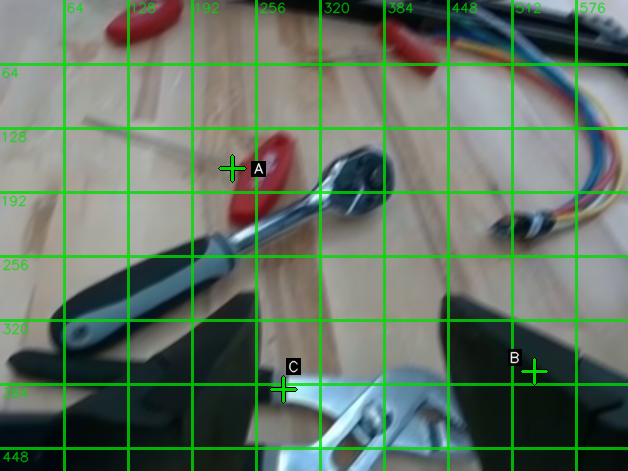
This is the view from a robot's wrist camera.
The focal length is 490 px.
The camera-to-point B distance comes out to 2.7 inches.
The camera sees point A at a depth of 11.4 inches.
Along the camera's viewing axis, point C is 7.9 inches out.
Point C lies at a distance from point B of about 5.8 inches.
